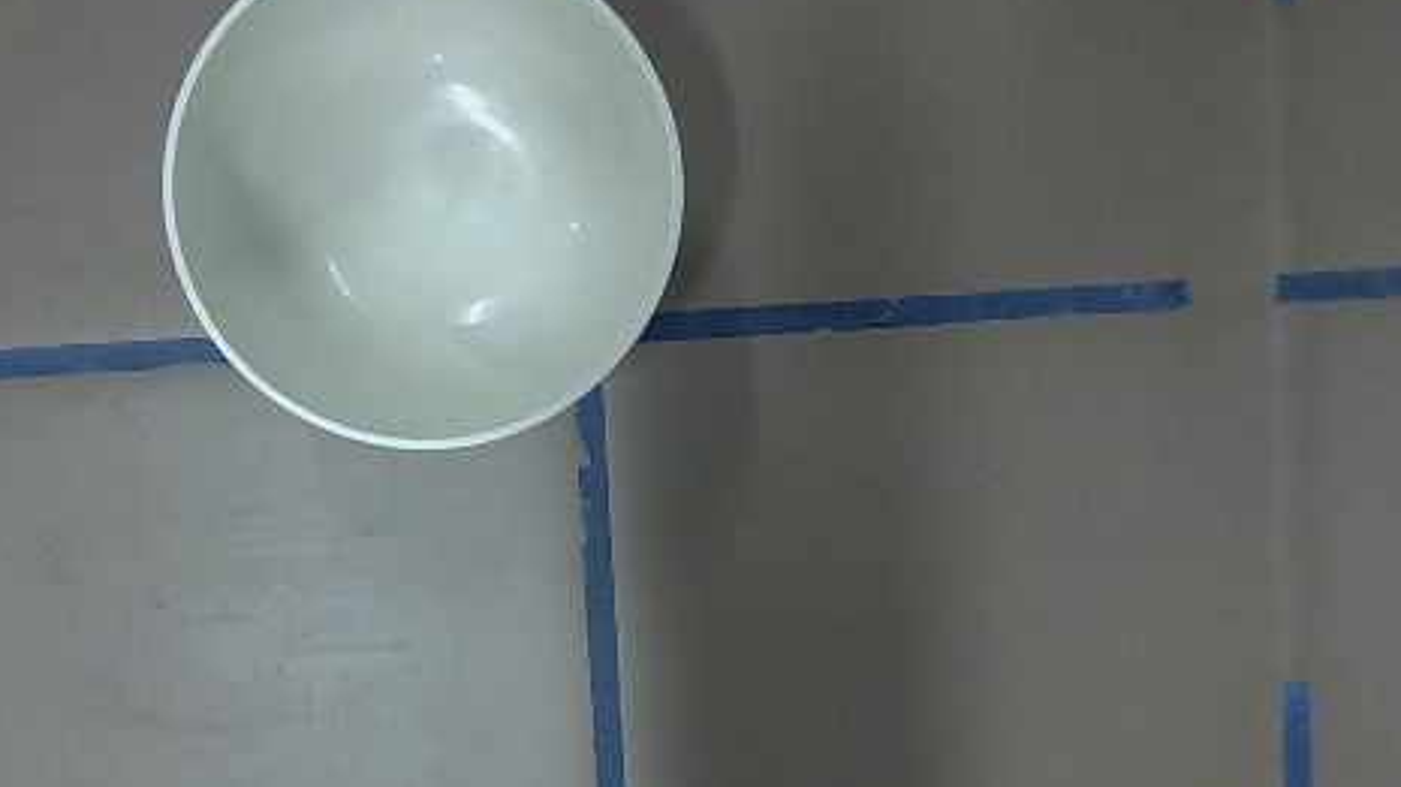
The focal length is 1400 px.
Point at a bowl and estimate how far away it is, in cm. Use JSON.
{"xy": [423, 155], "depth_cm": 46.7}
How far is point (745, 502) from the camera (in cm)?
47.9
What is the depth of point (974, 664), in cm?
48.2
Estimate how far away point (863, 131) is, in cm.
47.1
